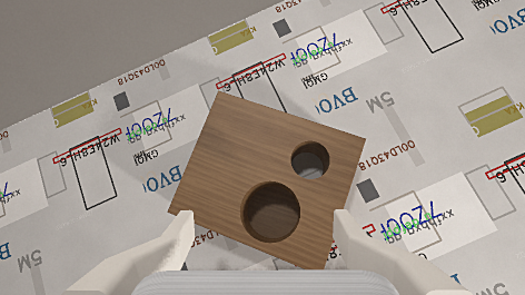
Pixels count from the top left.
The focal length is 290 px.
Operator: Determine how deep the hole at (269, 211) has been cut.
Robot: 1.5 in
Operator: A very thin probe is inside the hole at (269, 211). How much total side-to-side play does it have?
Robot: 1.6 in
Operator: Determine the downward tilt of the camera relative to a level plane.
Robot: 76 deg
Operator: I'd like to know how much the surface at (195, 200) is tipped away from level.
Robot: 0 deg
